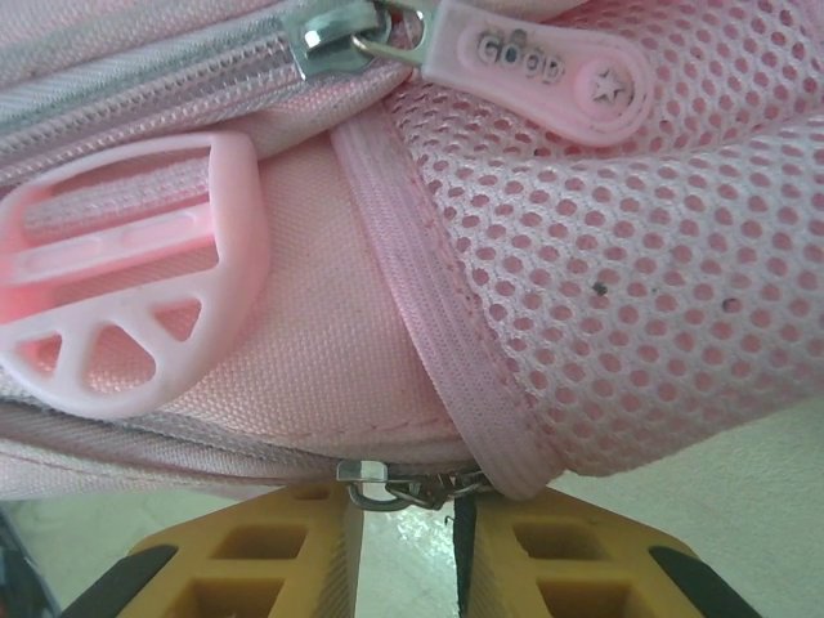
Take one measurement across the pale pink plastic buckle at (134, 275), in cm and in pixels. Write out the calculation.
Real size ~ 3.3 cm
Edges: (134, 144), (134, 413)
Size in pixels = 413 - 144 = 269 px
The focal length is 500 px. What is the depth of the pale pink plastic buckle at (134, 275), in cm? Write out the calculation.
Depth = focal length * real size / size in pixels = 500 * 3.3 / 269 = 6.1 cm
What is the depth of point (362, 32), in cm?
6.3
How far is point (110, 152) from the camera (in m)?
0.062
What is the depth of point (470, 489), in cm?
7.7
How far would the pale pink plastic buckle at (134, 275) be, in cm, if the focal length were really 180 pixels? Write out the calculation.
Depth = focal length * real size / size in pixels = 180 * 3.3 / 269 = 2.2 cm
